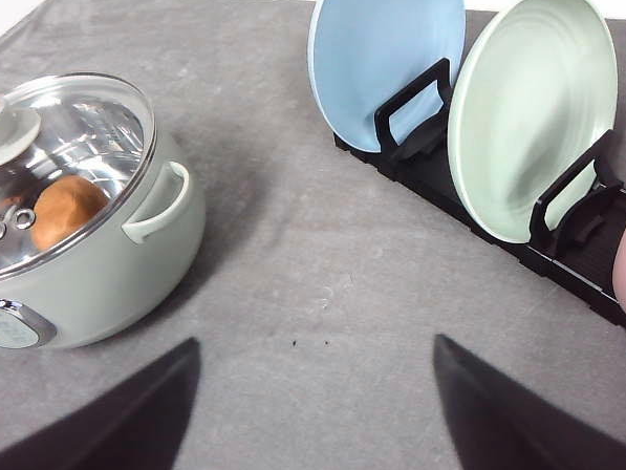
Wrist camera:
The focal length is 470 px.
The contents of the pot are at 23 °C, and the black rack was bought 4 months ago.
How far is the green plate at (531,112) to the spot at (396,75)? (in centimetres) approximately 15 cm
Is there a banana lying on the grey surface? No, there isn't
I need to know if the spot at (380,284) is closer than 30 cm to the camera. no
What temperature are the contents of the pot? The contents of the pot are at 23 °C.
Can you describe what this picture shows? A pale pot with a glass lid and an orange-brown round object inside sits on a grey surface, across from a black rack holding pastel-coloured plates, with two dark blurry gripper fingers at the bottom.
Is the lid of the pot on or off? On the pot
